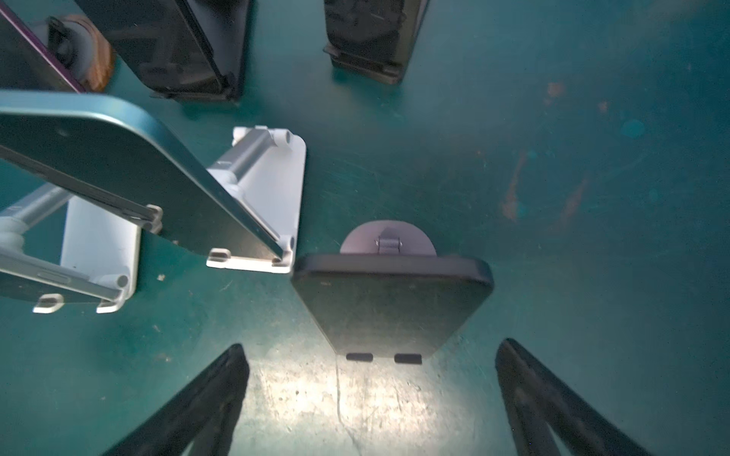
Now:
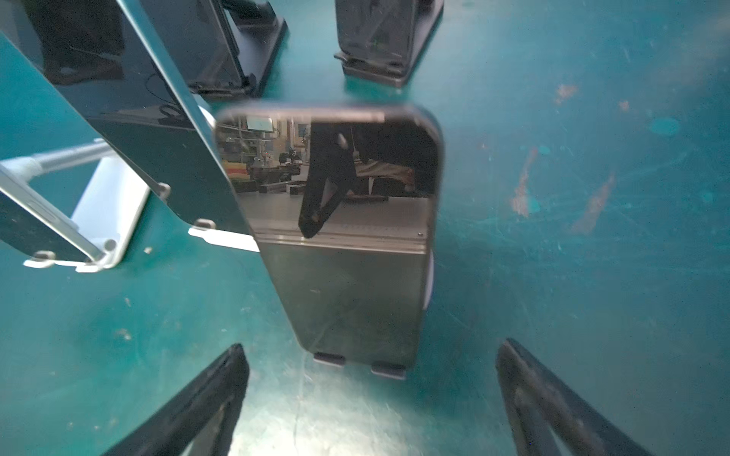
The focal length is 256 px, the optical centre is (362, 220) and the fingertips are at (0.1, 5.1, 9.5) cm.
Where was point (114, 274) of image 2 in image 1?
[133, 304]
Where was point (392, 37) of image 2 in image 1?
[389, 37]
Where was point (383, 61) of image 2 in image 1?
[379, 60]
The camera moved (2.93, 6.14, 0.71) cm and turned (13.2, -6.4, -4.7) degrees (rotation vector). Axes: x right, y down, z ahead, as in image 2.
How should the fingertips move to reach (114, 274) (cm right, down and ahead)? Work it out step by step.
Match in image 1: (133, 304)
Lens distortion: small
Corrected for the turn = (133, 304) rotated by (-13.2, 6.4, 4.7) degrees = (153, 345)
Disparity in y = 345 - 274 = 71 px
Pixels from centre = 345 - 220 = 125 px
Depth = (focal length × move down - pixels from centre × move ahead) / disparity = (256 × 6.14 - 125 × 0.71) / 71 = (1571.84 - 88.75) / 71 = 1483.09 / 71 = 20.9 cm
Right of the camera ≈ -20.4 cm
Down from the camera ≈ 4.1 cm
Offset = (right, down, depth) - fingertips = (-20.4, 4.1, 20.9) - (0.1, 5.1, 9.5) = (-20.5, -1.0, 11.4) cm
Between the fingers? no
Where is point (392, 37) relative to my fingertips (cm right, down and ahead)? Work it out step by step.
Match in image 1: (389, 37)
Lens distortion: small
Corrected for the turn = (389, 37) rotated by (-13.2, 6.4, 4.7) degrees = (425, 116)
Disparity in y = 116 - 37 = 79 px
Pixels from centre = 116 - 220 = -104 px
Depth = (focal length × move down - pixels from centre × move ahead) / disparity = (256 × 6.14 - (-104) × 0.71) / 79 = (1571.84 - (-73.84)) / 79 = 1645.68 / 79 = 20.8 cm
Right of the camera ≈ 2.4 cm
Down from the camera ≈ -13.9 cm
Offset = (right, down, depth) - fingertips = (2.4, -13.9, 20.8) - (0.1, 5.1, 9.5) = (2.3, -19.0, 11.3) cm
Between the fingers? no
